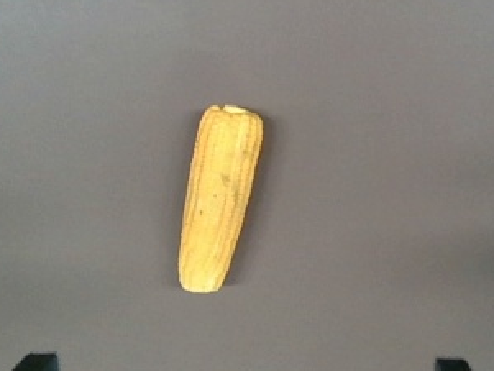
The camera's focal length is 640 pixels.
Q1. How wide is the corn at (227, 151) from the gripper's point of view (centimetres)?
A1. Probably around 4.8 cm.

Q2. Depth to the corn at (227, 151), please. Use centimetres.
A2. Roughly 49.4 cm.

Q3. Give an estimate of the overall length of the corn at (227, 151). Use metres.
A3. About 0.155 m.

